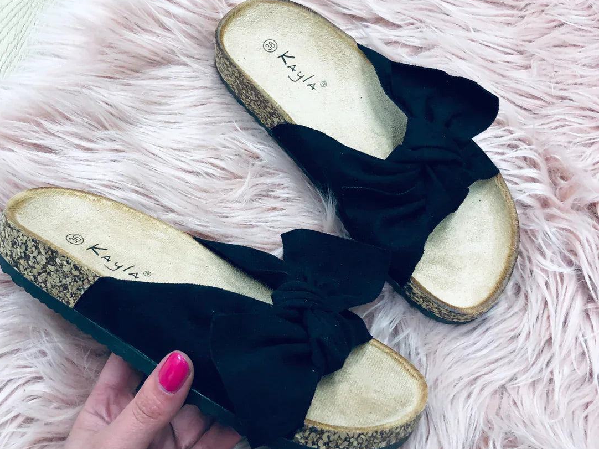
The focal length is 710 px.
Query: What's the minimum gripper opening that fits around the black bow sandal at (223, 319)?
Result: Around 99 mm, I'd say.
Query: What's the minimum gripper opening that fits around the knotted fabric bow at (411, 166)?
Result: About 105 mm.
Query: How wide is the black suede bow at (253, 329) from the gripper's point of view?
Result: Roughly 97 mm.
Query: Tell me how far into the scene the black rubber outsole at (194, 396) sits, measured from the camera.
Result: About 351 mm from the camera.
